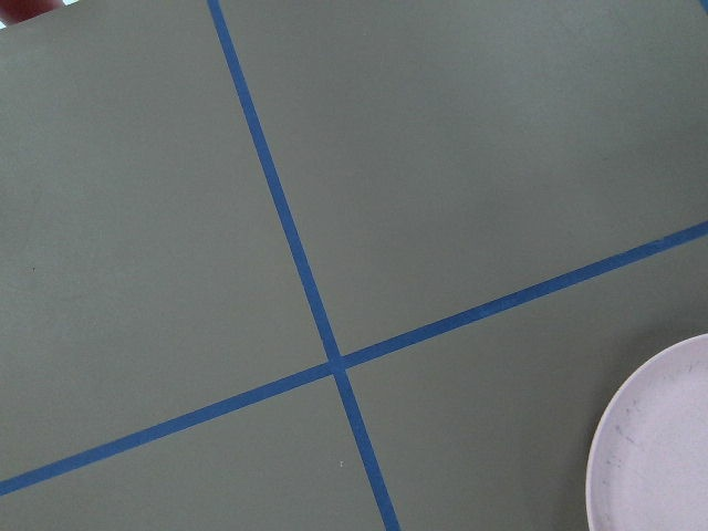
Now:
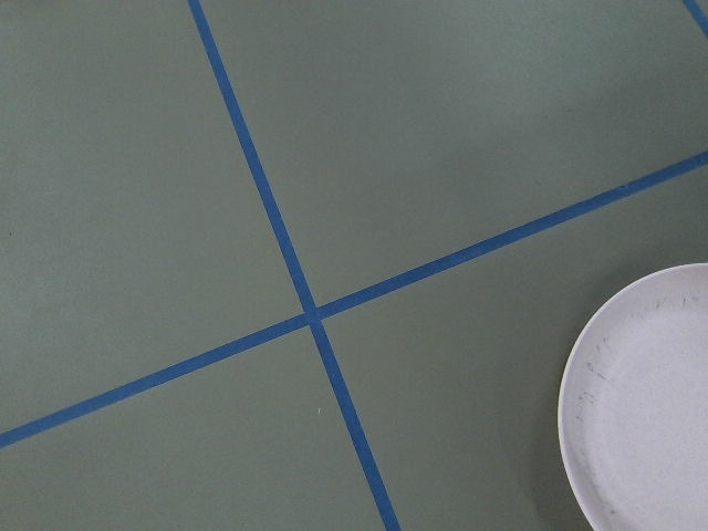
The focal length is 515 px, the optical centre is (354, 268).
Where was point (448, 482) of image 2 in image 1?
out of view
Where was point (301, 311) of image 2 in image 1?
[325, 359]
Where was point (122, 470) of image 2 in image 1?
[143, 515]
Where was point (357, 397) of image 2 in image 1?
[381, 451]
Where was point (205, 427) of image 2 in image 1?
[226, 475]
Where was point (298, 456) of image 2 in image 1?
[319, 508]
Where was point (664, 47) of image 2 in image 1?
[706, 93]
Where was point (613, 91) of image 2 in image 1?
[651, 139]
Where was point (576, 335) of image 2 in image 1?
[605, 395]
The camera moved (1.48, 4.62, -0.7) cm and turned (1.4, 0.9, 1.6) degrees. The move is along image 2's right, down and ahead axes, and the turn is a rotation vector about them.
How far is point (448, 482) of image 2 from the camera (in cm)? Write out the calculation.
Match in image 1: out of view, so can't triangulate
Depth ~ 36.2 cm
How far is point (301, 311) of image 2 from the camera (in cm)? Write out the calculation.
Match in image 1: (325, 359)
Lens distortion: small
With the camera's turn undone = (325, 359) rotated by (-1.4, -0.9, -1.6) degrees = (319, 373)
Parallax in y = 373 - 311 = 62 px
Pixels from centre = 373 - 268 = 105 px
Depth = (focal length * move down - pixels from centre * move ahead) / parallax = (515 * 4.62 - 105 * (-0.7)) / 62 = (2379.3 - (-73.5)) / 62 = 2452.8 / 62 = 39.6 cm
